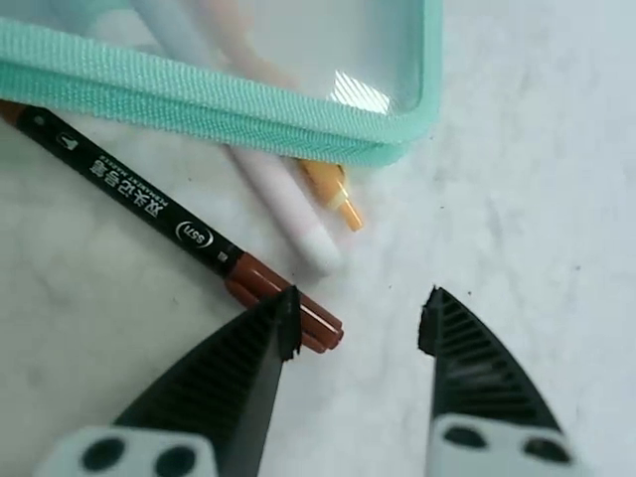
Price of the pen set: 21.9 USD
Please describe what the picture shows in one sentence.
A two-fingered gripper is positioned above a pale surface on which several pens or markers lie beside and beneath a transparent case with teal edging.

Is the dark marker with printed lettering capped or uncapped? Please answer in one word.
Capped

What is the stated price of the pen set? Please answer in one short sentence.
The stated price of the pen set is 21.9 USD.

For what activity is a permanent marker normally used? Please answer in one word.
Writing

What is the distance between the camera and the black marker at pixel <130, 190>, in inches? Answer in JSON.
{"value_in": 5.3}

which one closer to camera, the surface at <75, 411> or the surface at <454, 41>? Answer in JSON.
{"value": "surface at <75, 411>"}

